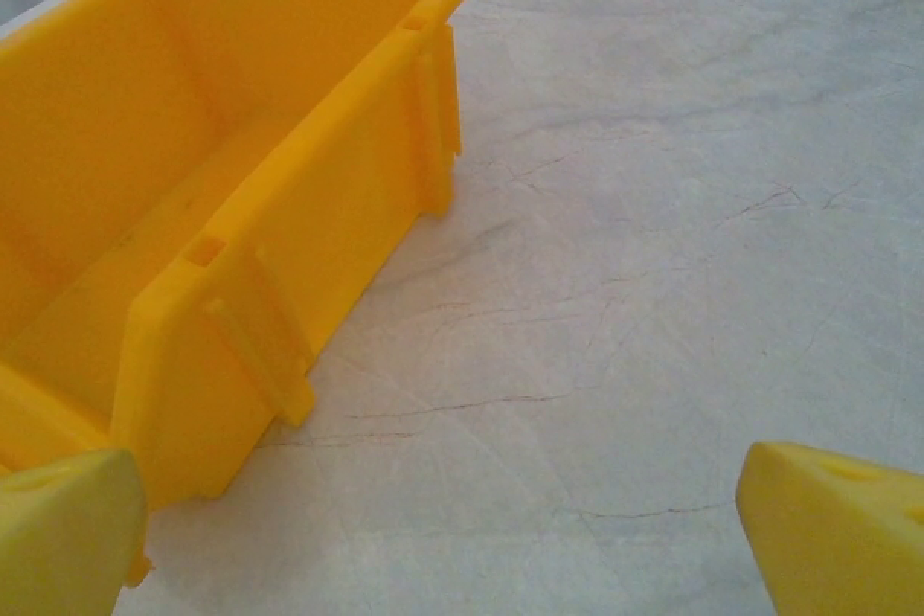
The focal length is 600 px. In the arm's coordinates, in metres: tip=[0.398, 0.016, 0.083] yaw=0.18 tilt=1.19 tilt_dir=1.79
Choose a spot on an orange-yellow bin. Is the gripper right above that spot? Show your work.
Orange-yellow bin: pixel (177, 220)
Going straight down, the gripper lands at: (462, 587)
Error right in the image ≈ -0.104 m
Error up in the image ≈ 0.126 m
Image right, in the arm's axes = (cos(yaw), sin(yaw)) = (cos(0.18), sin(0.18)) = (0.984, 0.179)
Image up, in the arm's axes = (-sin(yaw), cos(yaw)) = (-0.179, 0.984)
Move = error right × image right + error up × image up = -0.104 × (0.984, 0.179) + 0.126 × (-0.179, 0.984) = (-0.125, 0.105) m
Goal = tip + move = (0.398, 0.016) + (-0.125, 0.105) = (0.273, 0.121) m
Length of the move = √((-0.125)² + 0.105²) = 0.163 m
Lined up (within 0.02 m)? 0.163 ≥ 0.02, so no
